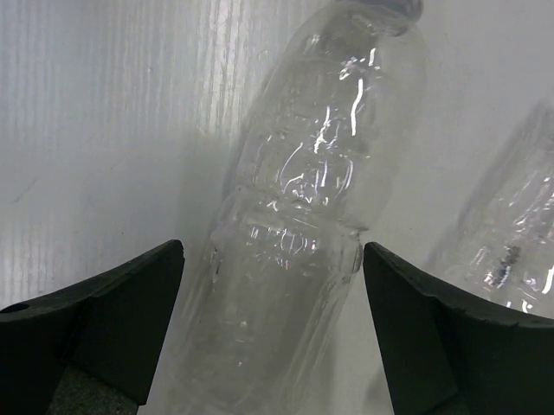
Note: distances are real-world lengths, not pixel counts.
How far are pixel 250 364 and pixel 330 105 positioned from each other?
14.3 centimetres

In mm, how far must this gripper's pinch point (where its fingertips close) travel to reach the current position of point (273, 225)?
25

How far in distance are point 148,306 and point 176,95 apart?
0.307ft

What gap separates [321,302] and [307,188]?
0.209 feet

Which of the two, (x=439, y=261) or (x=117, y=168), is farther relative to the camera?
(x=439, y=261)

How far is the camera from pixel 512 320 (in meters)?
0.065

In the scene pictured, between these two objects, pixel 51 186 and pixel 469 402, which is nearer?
pixel 469 402

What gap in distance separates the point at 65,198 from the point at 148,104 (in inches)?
2.20

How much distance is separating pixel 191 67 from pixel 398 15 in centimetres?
11.0

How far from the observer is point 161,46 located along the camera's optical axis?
0.150m

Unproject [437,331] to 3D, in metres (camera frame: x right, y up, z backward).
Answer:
(0.035, -0.029, -0.078)

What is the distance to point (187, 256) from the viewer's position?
16.6cm

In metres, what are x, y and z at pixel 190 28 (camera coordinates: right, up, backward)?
(-0.042, 0.080, -0.152)

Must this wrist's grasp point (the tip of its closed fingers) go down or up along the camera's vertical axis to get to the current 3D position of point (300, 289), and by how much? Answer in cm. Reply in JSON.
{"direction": "down", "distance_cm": 2.6}

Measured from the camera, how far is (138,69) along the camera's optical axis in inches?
5.87

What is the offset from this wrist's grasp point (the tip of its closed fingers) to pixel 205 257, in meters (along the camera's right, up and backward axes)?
(-0.033, -0.007, -0.019)

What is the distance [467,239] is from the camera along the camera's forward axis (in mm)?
206

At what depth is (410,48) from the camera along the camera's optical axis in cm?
18.0

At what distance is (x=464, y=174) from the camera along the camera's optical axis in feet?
0.655

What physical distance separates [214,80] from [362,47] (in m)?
0.078

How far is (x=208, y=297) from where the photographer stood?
0.563ft

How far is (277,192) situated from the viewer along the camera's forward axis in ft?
0.562

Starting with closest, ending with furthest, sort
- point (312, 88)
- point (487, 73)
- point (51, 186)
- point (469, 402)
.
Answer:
point (469, 402) → point (51, 186) → point (312, 88) → point (487, 73)

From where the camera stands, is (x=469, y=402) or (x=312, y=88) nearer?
(x=469, y=402)

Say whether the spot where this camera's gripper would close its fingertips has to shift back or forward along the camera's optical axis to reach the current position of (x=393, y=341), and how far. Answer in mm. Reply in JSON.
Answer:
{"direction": "back", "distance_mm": 41}

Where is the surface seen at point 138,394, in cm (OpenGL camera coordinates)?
(-4.7, -6.1, -10.8)

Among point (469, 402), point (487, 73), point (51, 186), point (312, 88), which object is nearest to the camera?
point (469, 402)
